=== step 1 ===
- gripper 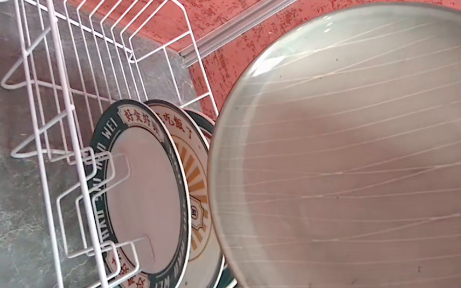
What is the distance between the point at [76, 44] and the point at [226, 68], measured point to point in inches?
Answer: 18.9
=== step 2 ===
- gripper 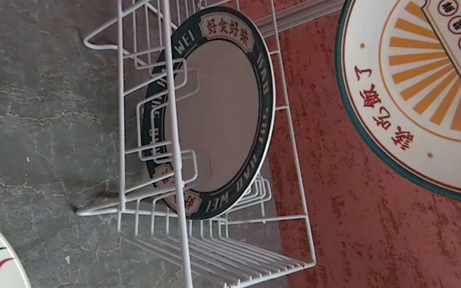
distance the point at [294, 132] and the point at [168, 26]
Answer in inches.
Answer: 25.9
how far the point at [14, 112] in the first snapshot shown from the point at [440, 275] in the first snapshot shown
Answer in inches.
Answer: 14.6
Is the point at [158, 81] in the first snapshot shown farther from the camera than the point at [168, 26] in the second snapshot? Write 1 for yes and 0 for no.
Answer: 1
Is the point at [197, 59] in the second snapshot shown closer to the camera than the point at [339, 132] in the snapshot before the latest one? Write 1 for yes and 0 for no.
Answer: 0
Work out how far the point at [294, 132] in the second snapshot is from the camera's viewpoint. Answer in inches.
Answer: 34.8
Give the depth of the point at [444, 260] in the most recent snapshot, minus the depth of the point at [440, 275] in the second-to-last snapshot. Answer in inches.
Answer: 20.8
